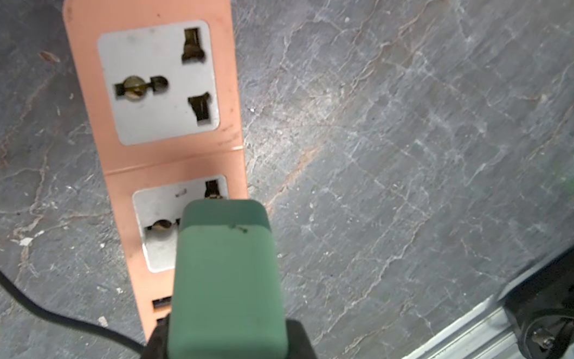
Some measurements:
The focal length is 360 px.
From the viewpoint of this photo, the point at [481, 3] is 17.1 centimetres away.
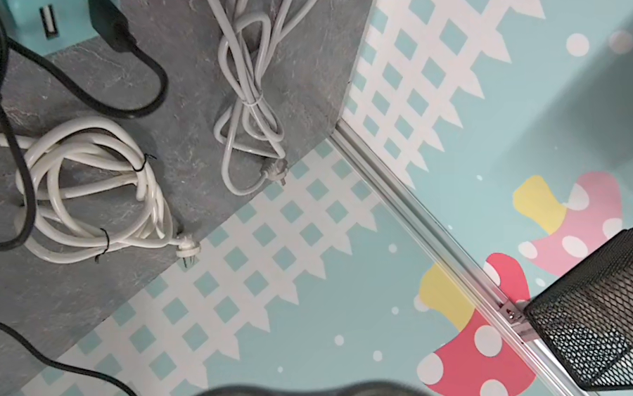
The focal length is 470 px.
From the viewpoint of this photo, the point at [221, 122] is 46.7 centimetres away.
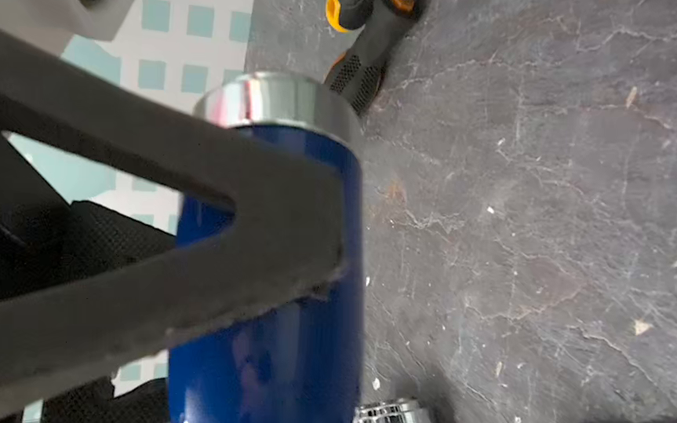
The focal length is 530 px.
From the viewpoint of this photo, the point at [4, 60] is 7.3 centimetres away.
